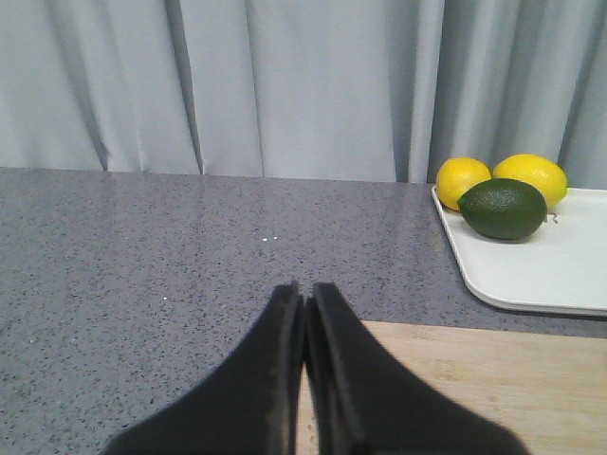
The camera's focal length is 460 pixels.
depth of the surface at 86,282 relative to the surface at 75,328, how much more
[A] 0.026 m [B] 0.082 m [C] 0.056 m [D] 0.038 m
C
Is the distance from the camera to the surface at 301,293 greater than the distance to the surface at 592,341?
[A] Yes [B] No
A
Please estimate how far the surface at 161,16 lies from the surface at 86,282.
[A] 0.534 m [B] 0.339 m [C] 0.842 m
B
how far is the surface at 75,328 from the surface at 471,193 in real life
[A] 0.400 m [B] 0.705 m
A
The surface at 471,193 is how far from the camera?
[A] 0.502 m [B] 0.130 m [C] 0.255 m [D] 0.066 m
A
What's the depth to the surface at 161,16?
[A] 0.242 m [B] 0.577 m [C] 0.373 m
B
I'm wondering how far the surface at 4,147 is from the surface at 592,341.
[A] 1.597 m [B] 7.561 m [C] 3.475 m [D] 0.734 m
D
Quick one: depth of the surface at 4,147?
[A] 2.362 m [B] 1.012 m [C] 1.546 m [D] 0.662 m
D
